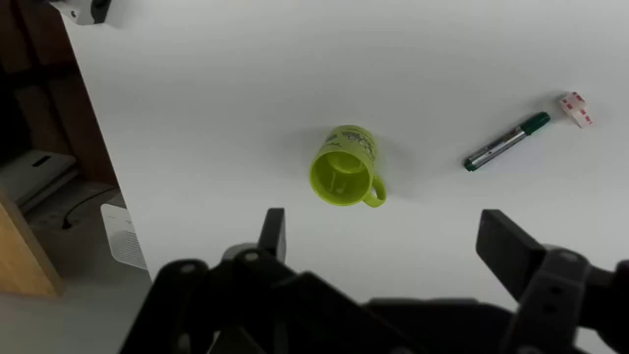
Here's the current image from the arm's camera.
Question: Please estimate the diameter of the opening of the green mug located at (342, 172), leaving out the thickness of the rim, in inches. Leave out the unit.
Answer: 3.3

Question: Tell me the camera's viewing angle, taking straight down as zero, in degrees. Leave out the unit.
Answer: 32

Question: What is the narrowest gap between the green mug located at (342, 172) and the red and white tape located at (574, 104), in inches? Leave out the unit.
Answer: 9.0

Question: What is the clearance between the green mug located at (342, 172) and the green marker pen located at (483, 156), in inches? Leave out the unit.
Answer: 4.6

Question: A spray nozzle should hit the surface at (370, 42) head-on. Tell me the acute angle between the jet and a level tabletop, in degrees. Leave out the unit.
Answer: 90

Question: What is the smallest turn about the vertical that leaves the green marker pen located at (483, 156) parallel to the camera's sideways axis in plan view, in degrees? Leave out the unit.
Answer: 45

